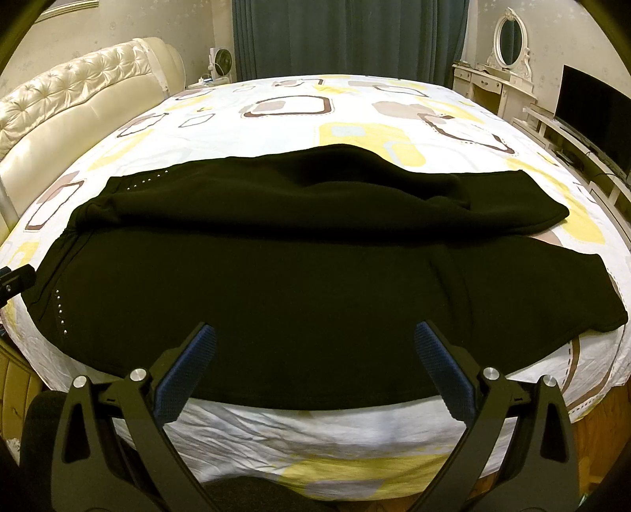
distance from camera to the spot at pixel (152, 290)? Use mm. Approx. 183 millimeters
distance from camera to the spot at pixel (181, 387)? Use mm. Approx. 69 millimeters
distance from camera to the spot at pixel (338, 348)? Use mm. Approx. 153 millimeters
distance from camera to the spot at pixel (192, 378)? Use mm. Approx. 79 millimeters
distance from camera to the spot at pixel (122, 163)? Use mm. Approx. 447 millimeters
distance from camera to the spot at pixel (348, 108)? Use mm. Approx. 564 millimeters
